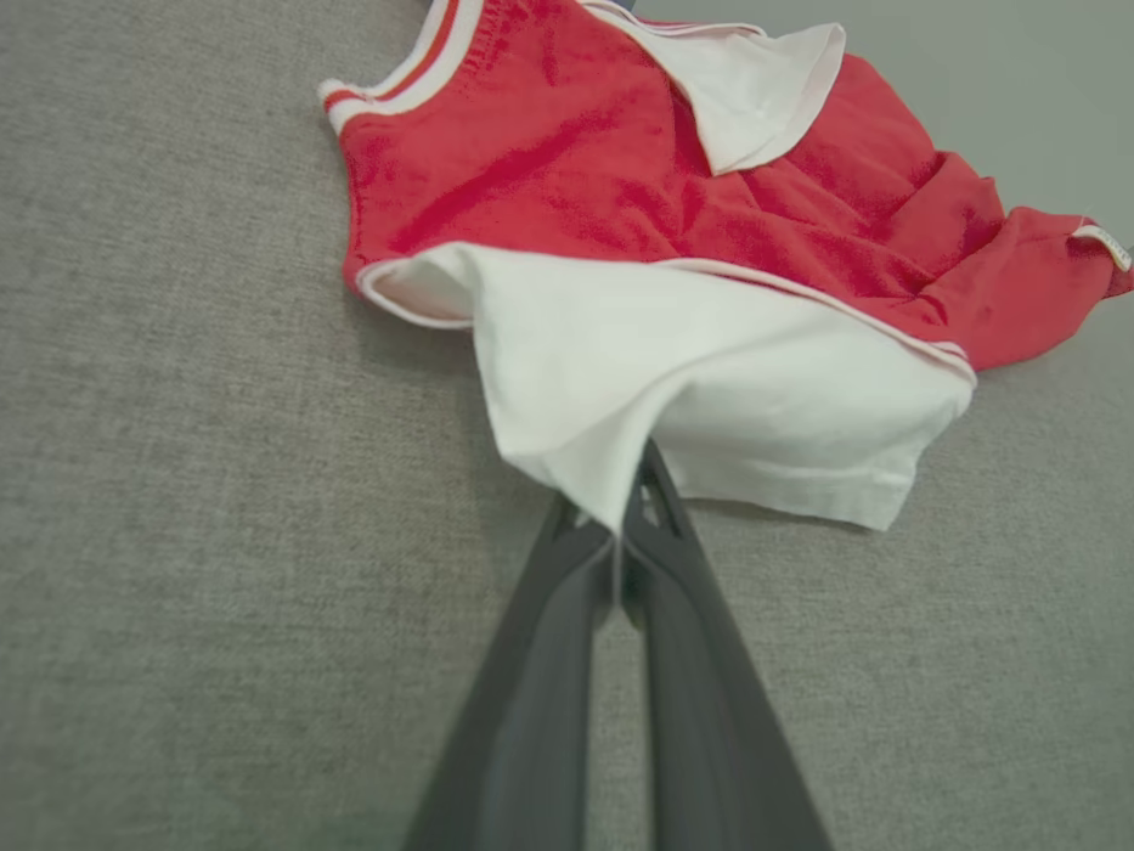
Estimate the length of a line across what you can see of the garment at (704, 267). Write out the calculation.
True size ≈ 19.0 cm
Opposite edges: (416, 44), (928, 441)
Size in pixels = √((928 − 416)² + (441 − 44)²) = 648 px
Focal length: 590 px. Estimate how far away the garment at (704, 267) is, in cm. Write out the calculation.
Depth = focal length × true size ÷ size in pixels = 590 × 19.0 ÷ 648 = 17.3 cm
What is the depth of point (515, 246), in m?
0.16
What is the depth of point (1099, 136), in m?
0.76
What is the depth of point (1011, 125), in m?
0.74
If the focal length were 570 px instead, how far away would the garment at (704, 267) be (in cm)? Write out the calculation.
Depth = focal length × true size ÷ size in pixels = 570 × 19.0 ÷ 648 = 16.7 cm
